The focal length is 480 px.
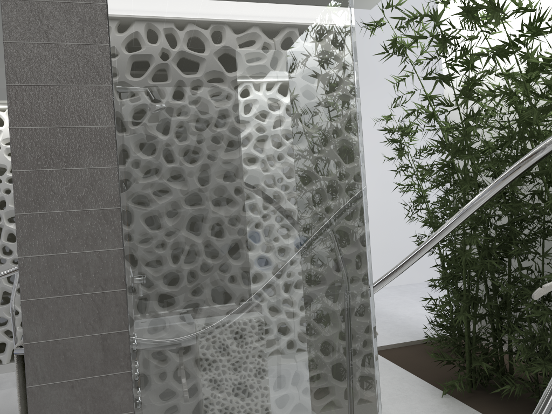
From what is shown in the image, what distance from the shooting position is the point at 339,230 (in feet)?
5.81

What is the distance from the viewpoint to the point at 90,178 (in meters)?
1.53

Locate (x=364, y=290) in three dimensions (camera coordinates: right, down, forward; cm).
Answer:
(33, 31, 179)

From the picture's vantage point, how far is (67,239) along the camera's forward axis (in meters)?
1.51

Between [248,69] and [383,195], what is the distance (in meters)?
8.17

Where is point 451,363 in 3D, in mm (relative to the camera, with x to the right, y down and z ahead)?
(1656, 1478, 4511)

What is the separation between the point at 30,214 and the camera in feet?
4.87

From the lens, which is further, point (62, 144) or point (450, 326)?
point (450, 326)

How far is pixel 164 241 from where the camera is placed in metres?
1.60

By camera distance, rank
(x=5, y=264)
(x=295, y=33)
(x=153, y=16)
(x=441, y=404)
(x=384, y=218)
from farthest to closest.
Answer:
(x=384, y=218)
(x=5, y=264)
(x=441, y=404)
(x=295, y=33)
(x=153, y=16)

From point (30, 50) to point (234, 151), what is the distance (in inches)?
28.0

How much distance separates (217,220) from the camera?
1646mm

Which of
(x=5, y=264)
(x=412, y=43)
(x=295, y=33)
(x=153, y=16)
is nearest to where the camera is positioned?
(x=153, y=16)

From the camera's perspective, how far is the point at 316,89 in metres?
1.76

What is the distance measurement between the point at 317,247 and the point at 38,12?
1201mm

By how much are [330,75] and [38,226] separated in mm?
1126

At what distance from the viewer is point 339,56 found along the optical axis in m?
1.79

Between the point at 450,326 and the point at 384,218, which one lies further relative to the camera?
the point at 384,218

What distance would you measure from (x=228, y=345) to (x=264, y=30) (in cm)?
112

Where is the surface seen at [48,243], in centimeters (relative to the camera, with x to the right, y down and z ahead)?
(-71, 11, 150)

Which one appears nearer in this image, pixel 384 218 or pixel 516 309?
pixel 516 309

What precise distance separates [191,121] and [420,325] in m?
5.62

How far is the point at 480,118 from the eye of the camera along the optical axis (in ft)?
11.8
